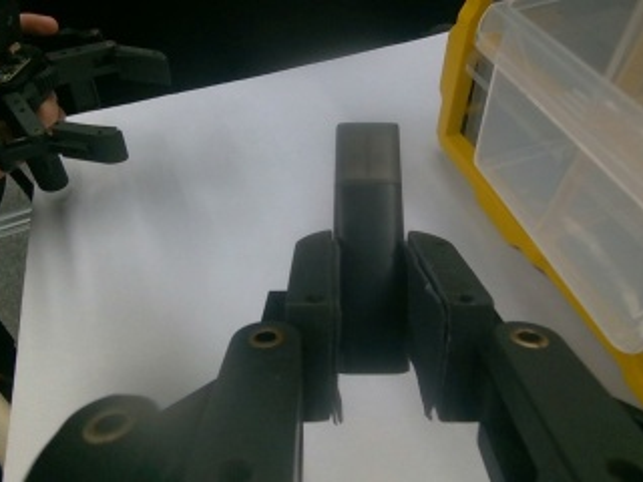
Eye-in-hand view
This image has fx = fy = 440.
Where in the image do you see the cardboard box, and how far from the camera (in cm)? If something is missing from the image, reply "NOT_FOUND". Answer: NOT_FOUND
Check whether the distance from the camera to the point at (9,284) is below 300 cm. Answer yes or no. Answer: Yes
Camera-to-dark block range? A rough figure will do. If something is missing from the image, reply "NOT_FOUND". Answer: Roughly 11 cm.
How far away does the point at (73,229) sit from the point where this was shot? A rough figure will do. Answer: 37 cm from the camera.
